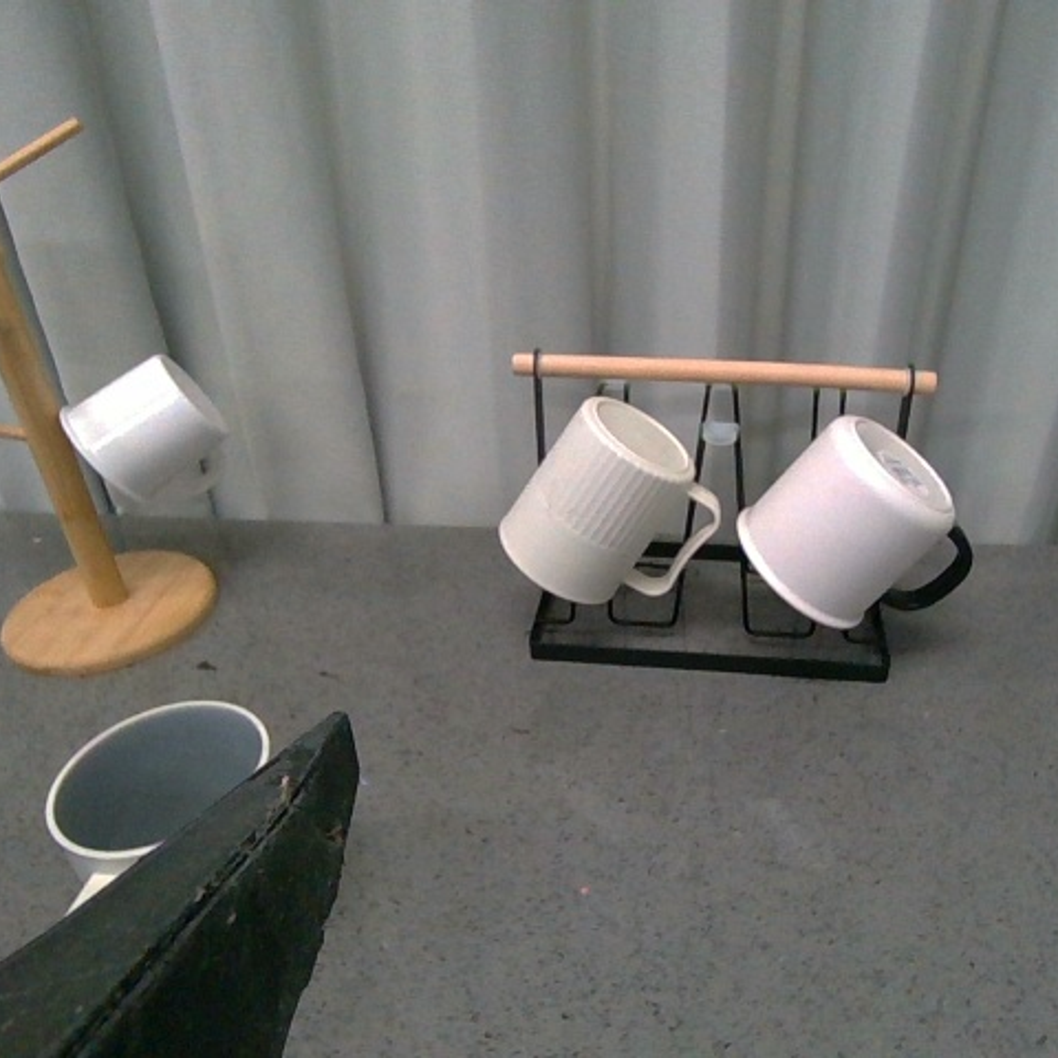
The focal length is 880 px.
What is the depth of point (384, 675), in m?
0.546
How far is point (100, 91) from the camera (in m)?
0.567
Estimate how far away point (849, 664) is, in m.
0.540
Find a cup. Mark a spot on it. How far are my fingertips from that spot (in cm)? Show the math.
Where the fingertips would meet: pixel (696, 736), depth ~ 10.0 cm
Cup: pixel (605, 494), depth ~ 47.8 cm
Forward = object depth - fingertip depth = 47.8 - 10.0 = 37.8 cm
Right of the fingertips ~ -2.0 cm
Down from the fingertips ~ -4.7 cm
Distance = sqrt(forward**2 + right**2 + down**2) = sqrt(37.8**2 + (-2.0)**2 + (-4.7)**2) = 38.1 cm
